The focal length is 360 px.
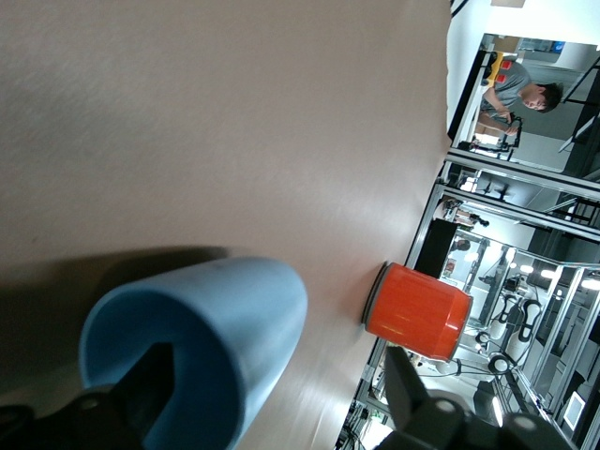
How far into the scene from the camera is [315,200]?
1.114 ft

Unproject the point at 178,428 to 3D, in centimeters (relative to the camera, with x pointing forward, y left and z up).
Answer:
(15.6, 5.4, -8.6)

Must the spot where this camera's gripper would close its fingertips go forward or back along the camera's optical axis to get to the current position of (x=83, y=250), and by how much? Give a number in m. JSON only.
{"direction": "back", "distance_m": 0.025}

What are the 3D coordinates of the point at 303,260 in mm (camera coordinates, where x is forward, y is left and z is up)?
(364, 0, -31)

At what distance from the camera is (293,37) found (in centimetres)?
21.9

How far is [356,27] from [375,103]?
0.119 metres

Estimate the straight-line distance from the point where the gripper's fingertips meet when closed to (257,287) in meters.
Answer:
0.038

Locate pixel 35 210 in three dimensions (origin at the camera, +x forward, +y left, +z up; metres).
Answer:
(0.118, 0.088, 0.006)

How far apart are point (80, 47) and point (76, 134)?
0.028 metres

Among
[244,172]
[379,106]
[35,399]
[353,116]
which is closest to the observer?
[35,399]

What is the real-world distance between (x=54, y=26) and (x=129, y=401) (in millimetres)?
117

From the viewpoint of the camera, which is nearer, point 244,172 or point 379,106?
point 244,172

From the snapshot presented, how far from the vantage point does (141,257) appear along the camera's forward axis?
167 millimetres

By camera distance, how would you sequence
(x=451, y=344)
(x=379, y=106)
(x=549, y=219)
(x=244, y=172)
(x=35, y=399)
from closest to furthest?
(x=35, y=399), (x=244, y=172), (x=379, y=106), (x=451, y=344), (x=549, y=219)

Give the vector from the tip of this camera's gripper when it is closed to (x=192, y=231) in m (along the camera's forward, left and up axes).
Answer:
(0.030, 0.049, 0.061)

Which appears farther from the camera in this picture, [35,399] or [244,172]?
[244,172]

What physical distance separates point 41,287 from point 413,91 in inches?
21.91

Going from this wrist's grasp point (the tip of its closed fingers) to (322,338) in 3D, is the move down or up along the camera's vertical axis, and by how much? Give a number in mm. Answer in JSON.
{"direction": "down", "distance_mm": 107}

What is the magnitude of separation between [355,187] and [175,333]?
316 mm

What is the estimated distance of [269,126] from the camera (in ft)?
0.748

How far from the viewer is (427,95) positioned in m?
0.662

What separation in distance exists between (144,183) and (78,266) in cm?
4.2

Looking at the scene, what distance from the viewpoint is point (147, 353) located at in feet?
0.451

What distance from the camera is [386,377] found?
147 millimetres

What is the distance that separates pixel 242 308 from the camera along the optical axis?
0.152 metres

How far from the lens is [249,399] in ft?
0.451

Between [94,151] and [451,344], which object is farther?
[451,344]
